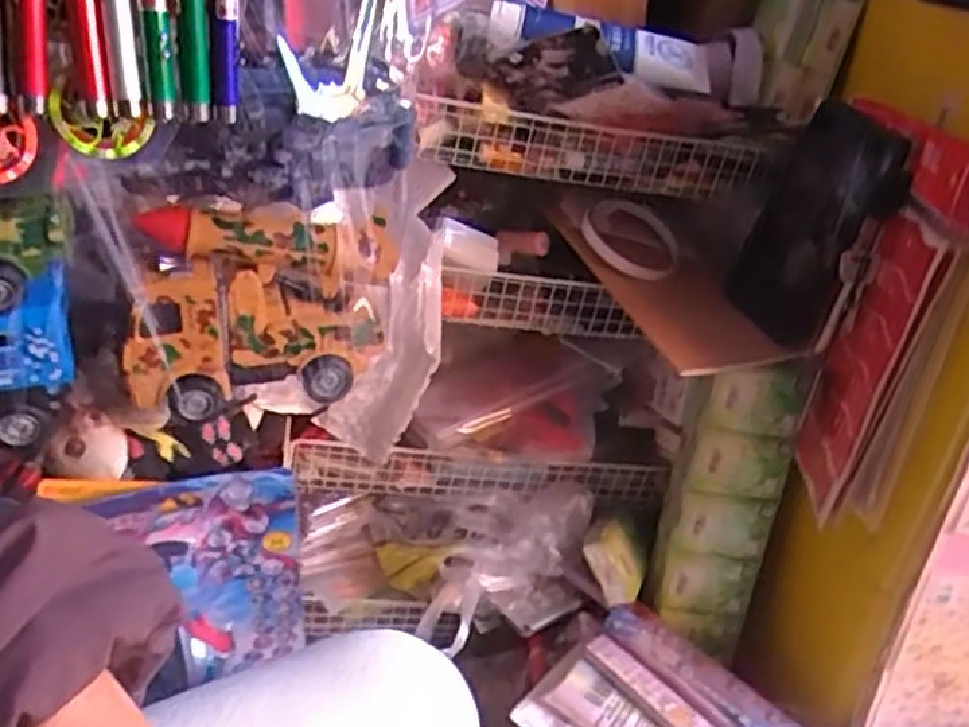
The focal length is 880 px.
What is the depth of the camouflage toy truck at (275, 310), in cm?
50.8
